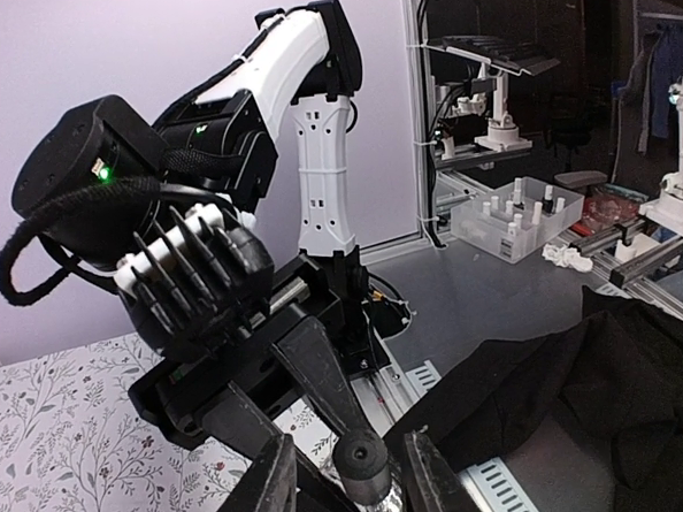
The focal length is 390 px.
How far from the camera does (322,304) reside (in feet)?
0.586

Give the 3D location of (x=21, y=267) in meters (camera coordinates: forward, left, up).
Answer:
(0.565, 0.600, -0.023)

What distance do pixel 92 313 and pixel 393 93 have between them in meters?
0.704

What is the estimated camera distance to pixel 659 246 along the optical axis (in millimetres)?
609

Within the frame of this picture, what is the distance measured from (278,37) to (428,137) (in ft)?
1.440

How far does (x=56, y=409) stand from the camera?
48.1 centimetres

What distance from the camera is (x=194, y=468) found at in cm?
39.6

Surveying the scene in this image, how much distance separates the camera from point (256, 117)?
0.252 m

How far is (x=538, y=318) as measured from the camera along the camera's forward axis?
0.540m

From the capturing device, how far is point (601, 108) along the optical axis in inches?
118.13

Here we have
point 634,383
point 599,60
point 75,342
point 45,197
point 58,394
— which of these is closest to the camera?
point 45,197

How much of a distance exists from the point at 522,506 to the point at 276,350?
334mm

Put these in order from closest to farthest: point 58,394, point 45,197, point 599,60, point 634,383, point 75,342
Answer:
point 45,197
point 634,383
point 58,394
point 75,342
point 599,60

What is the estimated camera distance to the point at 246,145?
22.9cm

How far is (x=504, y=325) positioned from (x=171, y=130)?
0.502 metres

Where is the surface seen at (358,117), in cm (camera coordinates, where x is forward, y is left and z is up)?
(65.8, -2.9, 24.2)

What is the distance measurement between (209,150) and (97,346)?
58.8 centimetres

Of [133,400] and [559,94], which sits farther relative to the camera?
[559,94]

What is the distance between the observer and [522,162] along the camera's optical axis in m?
1.210

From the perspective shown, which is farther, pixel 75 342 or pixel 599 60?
pixel 599 60

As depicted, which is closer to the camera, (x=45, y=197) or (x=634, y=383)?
(x=45, y=197)

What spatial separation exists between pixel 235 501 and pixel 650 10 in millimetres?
3919

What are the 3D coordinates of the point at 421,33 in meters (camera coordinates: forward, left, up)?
(0.596, -0.138, 0.385)
